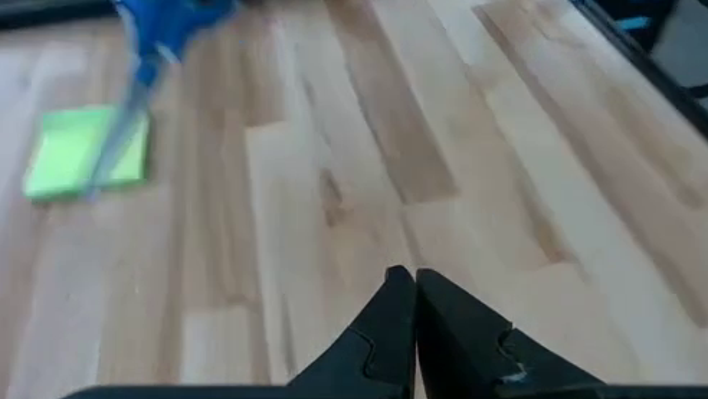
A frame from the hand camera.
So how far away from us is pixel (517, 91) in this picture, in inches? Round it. 14in
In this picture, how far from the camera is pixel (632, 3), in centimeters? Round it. 56cm
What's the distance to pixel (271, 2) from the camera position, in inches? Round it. 19in
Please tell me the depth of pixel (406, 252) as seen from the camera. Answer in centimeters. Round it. 28cm
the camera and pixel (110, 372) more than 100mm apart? Yep
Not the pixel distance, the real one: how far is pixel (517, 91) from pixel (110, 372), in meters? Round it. 0.33m
